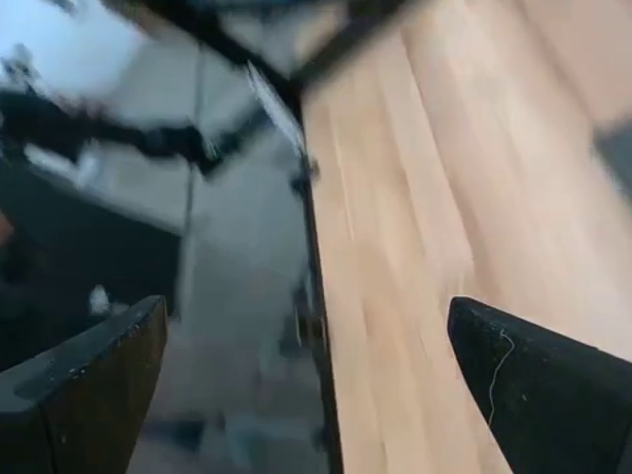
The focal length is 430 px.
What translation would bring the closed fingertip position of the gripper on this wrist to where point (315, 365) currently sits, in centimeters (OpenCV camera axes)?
(-0.2, 13.7, 41.3)

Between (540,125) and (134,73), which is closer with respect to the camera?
(540,125)

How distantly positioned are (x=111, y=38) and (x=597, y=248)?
525.8 cm

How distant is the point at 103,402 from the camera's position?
2.75 inches

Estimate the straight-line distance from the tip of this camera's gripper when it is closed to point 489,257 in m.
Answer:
0.354

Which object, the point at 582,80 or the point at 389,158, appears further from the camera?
the point at 389,158

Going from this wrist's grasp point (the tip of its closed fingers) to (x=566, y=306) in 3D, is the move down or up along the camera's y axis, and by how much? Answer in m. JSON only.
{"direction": "down", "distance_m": 0.037}

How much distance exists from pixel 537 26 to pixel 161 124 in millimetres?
607

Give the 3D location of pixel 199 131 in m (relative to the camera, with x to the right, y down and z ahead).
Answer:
(-0.232, -0.209, 0.826)

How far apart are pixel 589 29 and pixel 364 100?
276 millimetres

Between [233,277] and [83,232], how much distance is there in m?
0.922

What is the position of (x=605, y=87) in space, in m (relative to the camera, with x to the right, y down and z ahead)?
(0.254, -0.132, 0.402)

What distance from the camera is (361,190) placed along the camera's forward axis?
57.5 centimetres

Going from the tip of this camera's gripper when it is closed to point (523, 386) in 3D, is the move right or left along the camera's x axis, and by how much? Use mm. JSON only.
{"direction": "right", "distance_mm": 40}

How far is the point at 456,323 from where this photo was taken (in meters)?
0.109

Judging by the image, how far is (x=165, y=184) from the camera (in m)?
3.366

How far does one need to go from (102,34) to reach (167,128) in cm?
460.3

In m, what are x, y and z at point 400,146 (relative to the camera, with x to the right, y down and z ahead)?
(0.105, -0.114, 0.552)

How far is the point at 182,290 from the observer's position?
2.563 metres

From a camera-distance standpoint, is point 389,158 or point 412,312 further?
point 389,158

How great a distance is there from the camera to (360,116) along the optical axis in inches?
24.72

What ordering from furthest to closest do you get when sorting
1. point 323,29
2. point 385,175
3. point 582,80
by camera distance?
point 323,29
point 385,175
point 582,80

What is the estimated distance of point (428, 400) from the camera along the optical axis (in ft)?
1.365

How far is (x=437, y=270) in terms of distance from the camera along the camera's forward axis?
0.456 m

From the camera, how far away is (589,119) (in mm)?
403

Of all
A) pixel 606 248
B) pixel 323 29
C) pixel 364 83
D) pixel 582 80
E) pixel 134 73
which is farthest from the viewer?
pixel 134 73

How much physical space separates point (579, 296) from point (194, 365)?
1180 mm
